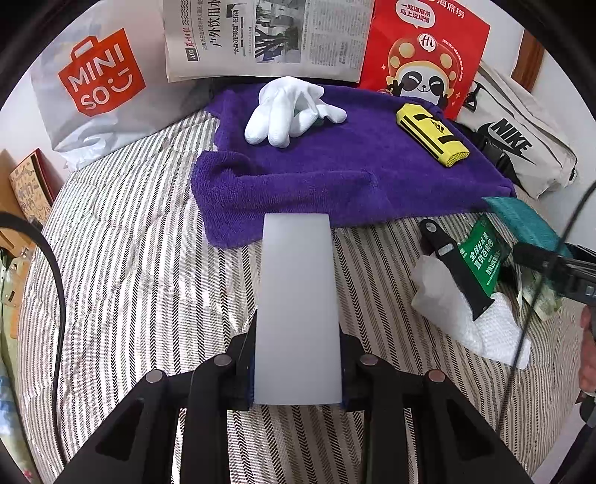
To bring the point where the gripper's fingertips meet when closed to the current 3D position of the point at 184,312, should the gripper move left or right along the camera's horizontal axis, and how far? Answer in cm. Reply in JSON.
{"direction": "left", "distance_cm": 6.7}

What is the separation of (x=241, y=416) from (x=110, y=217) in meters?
0.193

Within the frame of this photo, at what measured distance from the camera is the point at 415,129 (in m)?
0.236

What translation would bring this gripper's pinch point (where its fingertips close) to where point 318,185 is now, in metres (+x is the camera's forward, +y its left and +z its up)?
(0.006, -0.015, 0.080)

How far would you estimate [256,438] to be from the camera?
9.3cm

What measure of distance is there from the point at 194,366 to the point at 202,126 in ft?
0.860

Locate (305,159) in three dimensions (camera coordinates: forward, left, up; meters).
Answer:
(0.198, -0.010, 0.092)

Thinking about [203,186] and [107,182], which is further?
[107,182]

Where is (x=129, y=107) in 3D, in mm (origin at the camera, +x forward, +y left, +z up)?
(165, 187, 172)

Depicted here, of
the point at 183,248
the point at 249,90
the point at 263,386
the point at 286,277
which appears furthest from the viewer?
the point at 249,90

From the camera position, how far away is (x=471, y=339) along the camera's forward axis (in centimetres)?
12.5

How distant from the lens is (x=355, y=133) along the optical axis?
234mm

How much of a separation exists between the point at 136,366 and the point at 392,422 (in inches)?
5.39

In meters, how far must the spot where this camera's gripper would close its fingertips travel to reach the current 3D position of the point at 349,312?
0.034

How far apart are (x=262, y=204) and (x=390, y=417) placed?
12.6 cm

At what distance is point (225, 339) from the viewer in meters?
0.120

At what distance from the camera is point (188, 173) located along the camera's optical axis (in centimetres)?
18.5

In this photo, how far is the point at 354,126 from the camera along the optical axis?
9.59 inches

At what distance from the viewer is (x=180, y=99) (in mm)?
214

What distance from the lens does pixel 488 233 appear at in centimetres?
17.6

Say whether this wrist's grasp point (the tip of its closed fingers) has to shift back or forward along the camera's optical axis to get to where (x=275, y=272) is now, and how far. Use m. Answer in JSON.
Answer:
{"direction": "back", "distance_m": 0.035}

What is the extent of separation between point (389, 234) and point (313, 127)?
6.08 inches

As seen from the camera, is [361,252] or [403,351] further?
[361,252]

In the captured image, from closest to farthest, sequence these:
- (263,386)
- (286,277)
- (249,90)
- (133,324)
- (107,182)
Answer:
(263,386) < (286,277) < (133,324) < (107,182) < (249,90)

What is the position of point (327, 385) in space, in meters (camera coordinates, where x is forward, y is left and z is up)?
(0.070, -0.012, -0.044)

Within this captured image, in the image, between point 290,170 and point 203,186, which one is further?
point 290,170

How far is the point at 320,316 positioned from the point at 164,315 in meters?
0.099
